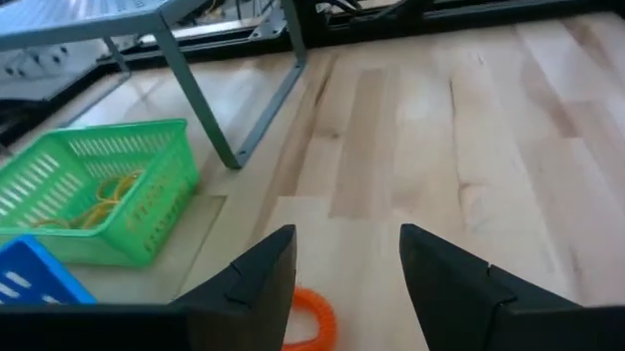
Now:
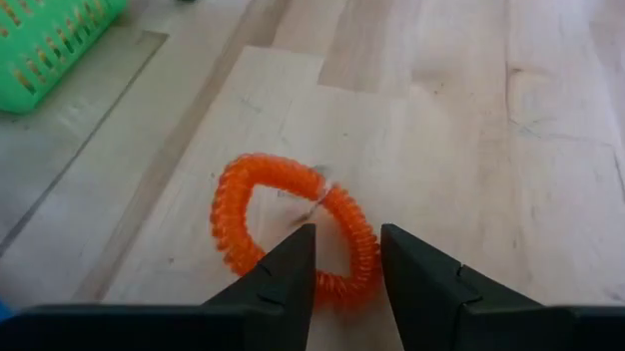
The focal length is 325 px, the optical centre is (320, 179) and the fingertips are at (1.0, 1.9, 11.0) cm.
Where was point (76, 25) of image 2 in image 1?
[173, 203]
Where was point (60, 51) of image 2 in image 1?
[163, 221]
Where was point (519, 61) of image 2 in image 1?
[467, 178]
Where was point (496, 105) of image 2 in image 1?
[454, 214]
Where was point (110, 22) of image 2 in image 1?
[190, 194]
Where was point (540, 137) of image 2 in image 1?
[487, 233]
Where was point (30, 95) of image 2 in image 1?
[148, 253]
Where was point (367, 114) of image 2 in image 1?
[365, 235]
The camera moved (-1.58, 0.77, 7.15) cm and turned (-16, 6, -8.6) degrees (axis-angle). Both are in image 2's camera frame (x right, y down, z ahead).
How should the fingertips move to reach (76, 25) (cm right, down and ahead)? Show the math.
Same point in image 1: (173, 203)
Lens distortion: small
With the camera's turn undone = (173, 203) rotated by (16, -6, 8.6) degrees = (130, 83)
Parallax in y = 83 - 25 = 58 px
Pixels from centre = 83 - 179 = -96 px
Depth = (focal length · move down - pixels from centre · move ahead) / parallax = (325 · 0.77 - (-96) · 7.15) / 58 = (250.25 - (-686.4)) / 58 = 936.65 / 58 = 16.1 cm
Right of the camera ≈ -12.3 cm
Down from the camera ≈ -7.8 cm
From the fingertips = (right, down, depth) - fingertips = (-12.3, -7.8, 16.1) - (1.0, 1.9, 11.0) = (-13.3, -9.7, 5.1) cm
Between the fingers? no
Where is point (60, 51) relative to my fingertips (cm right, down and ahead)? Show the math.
Same point in image 1: (163, 221)
Lens distortion: small
With the camera's turn undone = (163, 221) rotated by (16, -6, 8.6) degrees = (118, 101)
Parallax in x = 118 - 60 = 58 px
Pixels from centre = 118 - 320 = -202 px
Depth = (focal length · move right - pixels from centre · move ahead) / parallax = (325 · (-1.58) - (-202) · 7.15) / 58 = (-513.5 - (-1444.3)) / 58 = 930.8 / 58 = 16.0 cm
Right of the camera ≈ -13.0 cm
Down from the camera ≈ -6.4 cm
From the fingertips = (right, down, depth) - fingertips = (-13.0, -6.4, 16.0) - (1.0, 1.9, 11.0) = (-14.0, -8.3, 5.0) cm
Between the fingers? no
